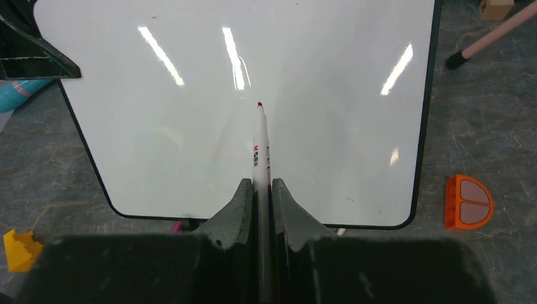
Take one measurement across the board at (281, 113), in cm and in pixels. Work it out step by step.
Real size ≈ 40.7 cm
Endpoints: (73, 113), (422, 113)
Apparent size = 422 − 73 = 349 px
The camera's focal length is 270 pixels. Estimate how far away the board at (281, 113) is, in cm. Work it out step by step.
Depth = focal length × real size ÷ apparent size = 270 × 40.7 ÷ 349 = 31.5 cm
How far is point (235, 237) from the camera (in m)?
0.074
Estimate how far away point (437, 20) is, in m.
0.227
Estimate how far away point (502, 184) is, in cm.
34.1
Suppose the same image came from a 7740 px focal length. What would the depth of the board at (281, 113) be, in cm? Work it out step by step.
Depth = focal length × real size ÷ apparent size = 7740 × 40.7 ÷ 349 = 902.6 cm
